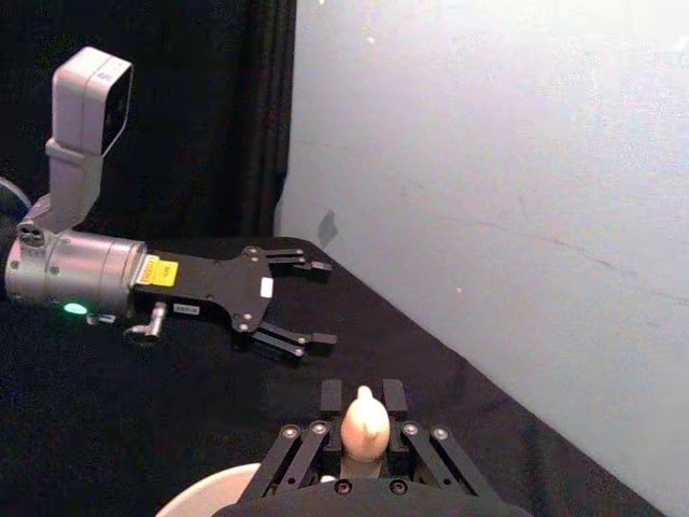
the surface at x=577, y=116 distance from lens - 15.6 inches
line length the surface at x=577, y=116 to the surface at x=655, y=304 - 7.2 inches
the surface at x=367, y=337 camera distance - 21.3 inches
